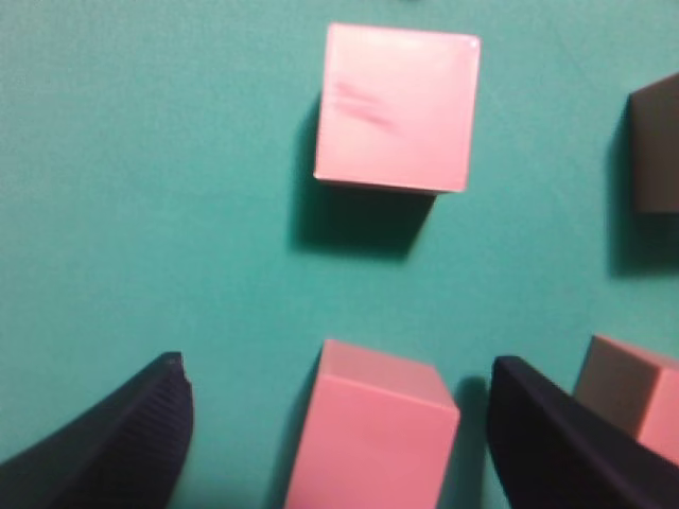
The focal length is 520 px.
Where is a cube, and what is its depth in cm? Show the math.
Location: (383, 416)
Endpoints: (304, 423), (447, 458)
Span in pixels = √((447 - 304)² + (458 - 423)²) = 147 px
Actual span ≈ 2.9 cm
Distance = focal length · actual span / span in pixels = 520 · 2.9 / 147 = 10.3 cm
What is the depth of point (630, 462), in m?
0.08
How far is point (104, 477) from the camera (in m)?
0.08
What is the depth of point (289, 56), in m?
0.14
